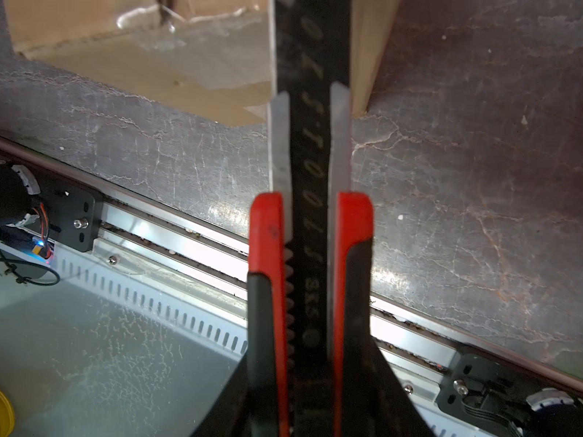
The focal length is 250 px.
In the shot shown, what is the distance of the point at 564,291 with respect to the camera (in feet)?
0.686

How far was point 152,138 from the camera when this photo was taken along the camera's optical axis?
26.9 cm

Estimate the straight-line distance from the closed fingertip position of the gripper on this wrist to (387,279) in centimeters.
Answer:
17.3

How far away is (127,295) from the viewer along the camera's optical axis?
31.1 centimetres

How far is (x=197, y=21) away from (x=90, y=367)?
16.71 inches

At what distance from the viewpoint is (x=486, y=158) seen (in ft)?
0.669

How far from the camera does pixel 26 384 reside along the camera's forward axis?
1.235ft

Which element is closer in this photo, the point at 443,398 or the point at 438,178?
the point at 438,178

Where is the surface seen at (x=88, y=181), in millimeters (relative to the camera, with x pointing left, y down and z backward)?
(228, -39, -295)

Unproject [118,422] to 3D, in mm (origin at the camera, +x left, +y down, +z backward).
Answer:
(226, 252, -350)

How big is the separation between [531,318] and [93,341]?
19.38 inches

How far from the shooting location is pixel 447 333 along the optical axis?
0.800 ft

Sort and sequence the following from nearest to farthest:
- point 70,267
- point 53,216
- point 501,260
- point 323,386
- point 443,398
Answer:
1. point 323,386
2. point 501,260
3. point 443,398
4. point 53,216
5. point 70,267

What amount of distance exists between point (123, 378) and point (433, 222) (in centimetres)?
40.8

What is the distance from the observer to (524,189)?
0.202 m

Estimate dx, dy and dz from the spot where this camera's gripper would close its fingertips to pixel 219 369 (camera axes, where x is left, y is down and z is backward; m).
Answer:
(0.088, 0.118, -0.206)

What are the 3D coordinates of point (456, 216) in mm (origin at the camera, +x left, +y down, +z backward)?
(-153, -2, -218)

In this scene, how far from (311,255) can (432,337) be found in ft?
0.838

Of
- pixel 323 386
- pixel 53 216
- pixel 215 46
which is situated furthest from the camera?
pixel 53 216

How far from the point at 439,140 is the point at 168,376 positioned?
0.390m

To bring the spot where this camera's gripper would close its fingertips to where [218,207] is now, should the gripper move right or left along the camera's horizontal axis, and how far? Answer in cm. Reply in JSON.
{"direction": "left", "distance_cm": 8.2}

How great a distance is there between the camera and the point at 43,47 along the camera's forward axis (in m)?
0.088

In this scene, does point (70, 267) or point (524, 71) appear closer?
point (524, 71)

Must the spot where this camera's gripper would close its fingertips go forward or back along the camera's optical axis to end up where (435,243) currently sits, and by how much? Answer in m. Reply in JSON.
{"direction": "forward", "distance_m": 0.131}

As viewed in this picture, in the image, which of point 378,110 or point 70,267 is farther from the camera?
point 70,267

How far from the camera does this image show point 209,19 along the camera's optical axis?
75 mm

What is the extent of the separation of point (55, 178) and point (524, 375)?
19.90 inches
